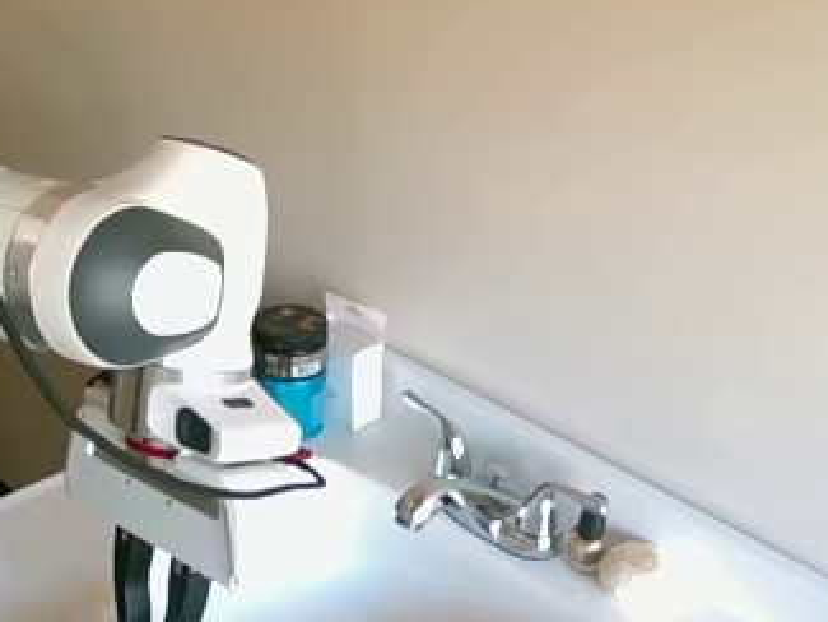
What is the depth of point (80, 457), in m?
0.699
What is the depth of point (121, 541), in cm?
68.6
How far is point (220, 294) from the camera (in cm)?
56.0
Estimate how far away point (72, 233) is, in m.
0.494
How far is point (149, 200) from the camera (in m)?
0.524
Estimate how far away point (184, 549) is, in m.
0.624
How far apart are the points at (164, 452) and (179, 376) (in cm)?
5.4
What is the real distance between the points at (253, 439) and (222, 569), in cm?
8.2
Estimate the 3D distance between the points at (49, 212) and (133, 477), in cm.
20.4
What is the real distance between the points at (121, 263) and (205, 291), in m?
0.060
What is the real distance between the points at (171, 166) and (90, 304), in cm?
10.6
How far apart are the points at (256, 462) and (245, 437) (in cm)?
2.5
